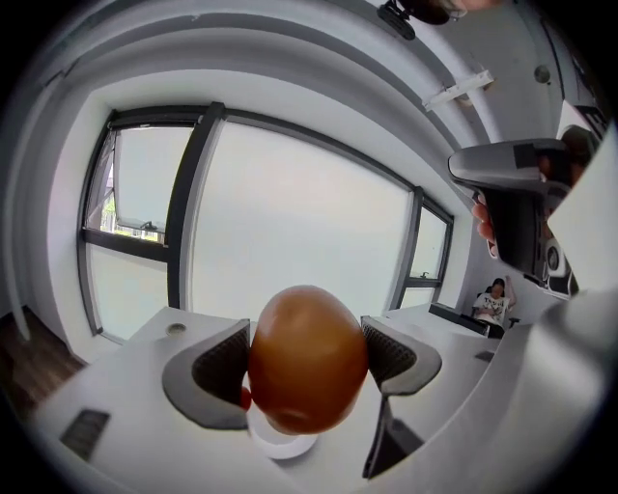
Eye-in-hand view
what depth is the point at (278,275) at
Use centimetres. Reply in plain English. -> About 85.5 cm.
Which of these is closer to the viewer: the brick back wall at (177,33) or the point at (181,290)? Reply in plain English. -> No brick back wall in view, so I can't say.
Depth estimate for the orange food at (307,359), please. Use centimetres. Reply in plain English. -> Roughly 7.0 cm from the viewpoint.
